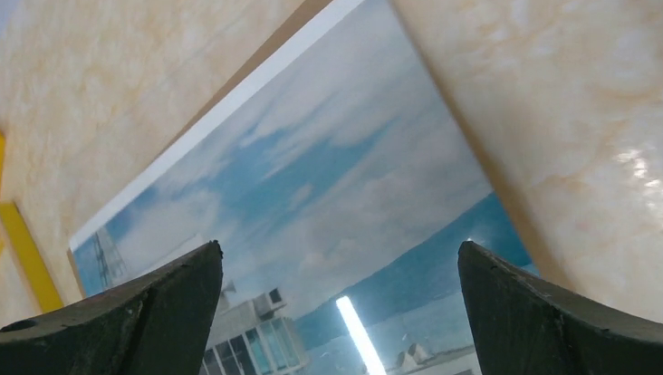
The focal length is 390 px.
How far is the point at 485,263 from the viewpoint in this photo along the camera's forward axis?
0.388 feet

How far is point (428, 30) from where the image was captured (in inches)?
8.62

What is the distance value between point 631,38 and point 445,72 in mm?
86

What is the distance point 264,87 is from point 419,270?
16.3 cm

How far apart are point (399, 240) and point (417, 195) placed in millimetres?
29

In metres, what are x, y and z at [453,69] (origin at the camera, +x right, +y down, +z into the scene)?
(0.067, -0.065, 0.212)

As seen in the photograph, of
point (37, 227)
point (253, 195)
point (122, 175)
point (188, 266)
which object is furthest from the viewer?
point (37, 227)

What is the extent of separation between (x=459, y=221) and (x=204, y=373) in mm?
243

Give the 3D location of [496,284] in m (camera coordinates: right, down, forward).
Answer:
(0.047, 0.028, 0.108)

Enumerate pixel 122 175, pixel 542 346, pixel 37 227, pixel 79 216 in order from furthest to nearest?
pixel 37 227, pixel 79 216, pixel 122 175, pixel 542 346

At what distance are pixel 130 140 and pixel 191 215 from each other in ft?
0.341

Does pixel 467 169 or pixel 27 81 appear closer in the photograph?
pixel 467 169

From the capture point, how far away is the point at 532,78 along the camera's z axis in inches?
7.56

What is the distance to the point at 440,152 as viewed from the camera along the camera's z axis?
0.215 meters

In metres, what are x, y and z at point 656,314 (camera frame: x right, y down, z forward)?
(0.147, 0.058, 0.167)

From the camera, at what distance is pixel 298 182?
265 millimetres

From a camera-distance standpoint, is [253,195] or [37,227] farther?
[37,227]

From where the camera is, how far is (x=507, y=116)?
0.198 m

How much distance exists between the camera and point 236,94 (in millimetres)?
293

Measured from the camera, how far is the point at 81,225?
0.410m

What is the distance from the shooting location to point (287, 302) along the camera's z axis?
272 mm

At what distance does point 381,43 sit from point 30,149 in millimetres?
441
